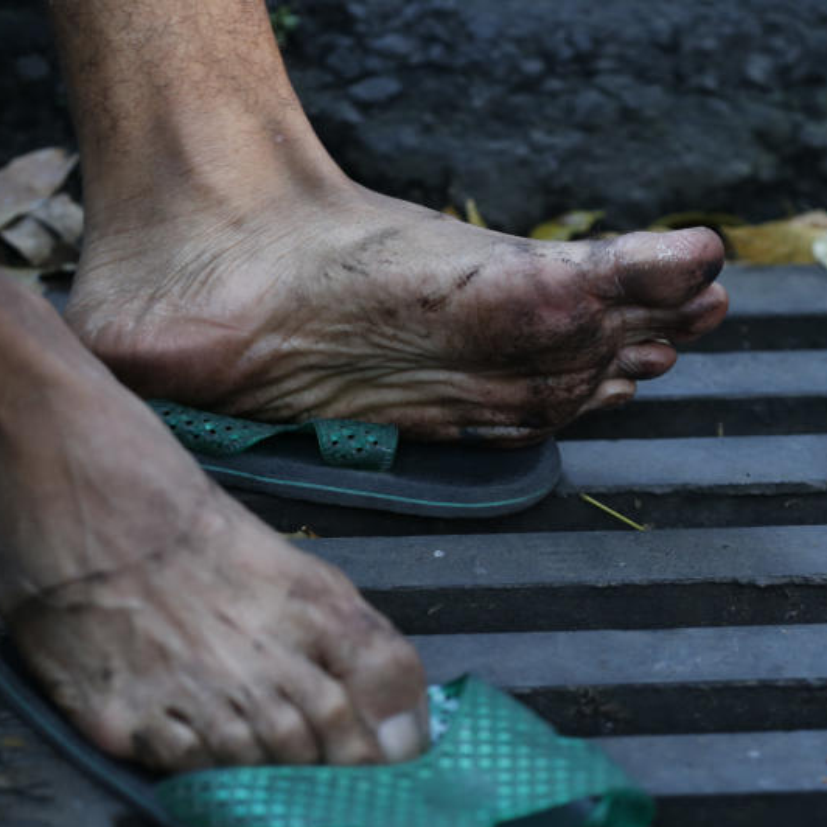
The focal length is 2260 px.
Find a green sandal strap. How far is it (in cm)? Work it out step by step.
Location: (417, 799)
Edge pixels: (179, 823), (641, 790)
Size in the image = sqrt((641 - 179)^2 + (823 - 790)^2) = 463 px
Real size: about 13.7 cm
Distance from the camera = focal length * real size / size in the image = 2260 * 13.7 / 463 = 66.9 cm
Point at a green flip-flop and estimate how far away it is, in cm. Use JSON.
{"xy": [325, 462], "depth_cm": 84.4}
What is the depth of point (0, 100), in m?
1.104
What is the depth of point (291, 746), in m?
0.678
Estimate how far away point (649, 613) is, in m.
0.811
